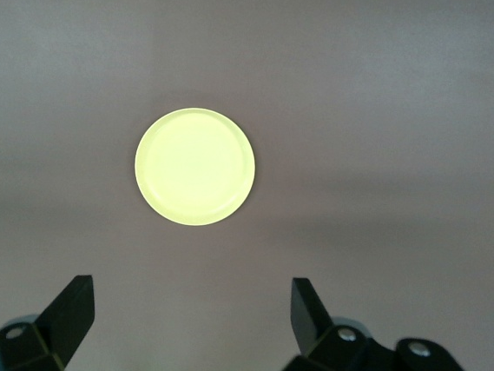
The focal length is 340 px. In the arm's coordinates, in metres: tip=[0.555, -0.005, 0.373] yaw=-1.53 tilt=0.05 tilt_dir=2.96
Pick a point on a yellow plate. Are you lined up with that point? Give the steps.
Yellow plate: pixel (194, 157)
Where the gripper would land: (211, 163)
Error right in the image ≈ -0.027 m
Error up in the image ≈ 0.009 m
Image right, in the arm's axes = (cos(yaw), sin(yaw)) = (cos(-1.53), sin(-1.53)) = (0.041, -0.999)
Image up, in the arm's axes = (-sin(yaw), cos(yaw)) = (0.999, 0.041)
Move = error right × image right + error up × image up = -0.027 × (0.041, -0.999) + 0.009 × (0.999, 0.041) = (0.008, 0.027) m
Goal = tip + move = (0.555, -0.005) + (0.008, 0.027) = (0.563, 0.022) m
Length of the move = √(0.008² + 0.027²) = 0.028 m
Lined up (within 0.02 m)? 0.028 ≥ 0.02, so no
